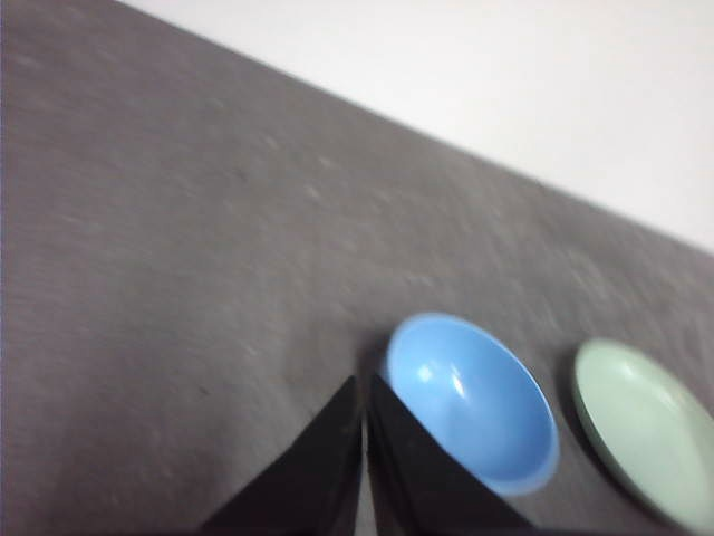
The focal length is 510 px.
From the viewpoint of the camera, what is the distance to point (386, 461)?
88mm

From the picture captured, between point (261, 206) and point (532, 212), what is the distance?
17.96 inches

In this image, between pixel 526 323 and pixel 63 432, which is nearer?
pixel 63 432

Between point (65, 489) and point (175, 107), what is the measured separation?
38.0cm

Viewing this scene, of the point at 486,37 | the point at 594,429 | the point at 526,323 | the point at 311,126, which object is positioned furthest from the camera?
the point at 486,37

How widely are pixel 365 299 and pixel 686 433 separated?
0.377 meters

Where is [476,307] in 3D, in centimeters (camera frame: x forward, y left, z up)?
(52.0, -11.5, -4.0)

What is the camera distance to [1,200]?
13.44 inches

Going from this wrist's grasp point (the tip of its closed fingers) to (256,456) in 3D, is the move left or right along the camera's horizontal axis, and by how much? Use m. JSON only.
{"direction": "left", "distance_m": 0.066}

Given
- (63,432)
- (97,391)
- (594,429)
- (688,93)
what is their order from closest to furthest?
(63,432), (97,391), (594,429), (688,93)

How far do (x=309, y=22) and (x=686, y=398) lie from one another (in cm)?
62.5

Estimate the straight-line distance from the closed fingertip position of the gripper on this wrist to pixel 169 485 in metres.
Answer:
0.200

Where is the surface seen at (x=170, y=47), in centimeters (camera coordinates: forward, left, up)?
(59.0, 22.6, 25.6)

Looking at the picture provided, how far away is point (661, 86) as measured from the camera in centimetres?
75.9

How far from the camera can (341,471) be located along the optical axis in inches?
3.37

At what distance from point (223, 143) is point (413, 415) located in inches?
18.24

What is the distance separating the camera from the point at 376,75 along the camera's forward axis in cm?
70.7

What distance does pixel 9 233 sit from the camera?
32.7cm

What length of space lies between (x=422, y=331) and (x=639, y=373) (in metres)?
0.320

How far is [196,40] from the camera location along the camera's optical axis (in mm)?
633

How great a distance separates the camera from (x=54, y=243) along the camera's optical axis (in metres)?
0.337

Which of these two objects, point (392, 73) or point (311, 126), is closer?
point (311, 126)

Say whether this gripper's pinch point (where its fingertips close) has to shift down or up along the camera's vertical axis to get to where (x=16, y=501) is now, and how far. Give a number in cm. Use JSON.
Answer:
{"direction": "down", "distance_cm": 7.9}

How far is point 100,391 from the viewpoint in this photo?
287mm

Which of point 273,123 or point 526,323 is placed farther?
point 273,123

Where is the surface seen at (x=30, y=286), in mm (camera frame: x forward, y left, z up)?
(310, 204, -11)

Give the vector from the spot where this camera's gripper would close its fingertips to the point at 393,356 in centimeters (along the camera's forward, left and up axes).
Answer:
(21.6, -1.8, -2.9)
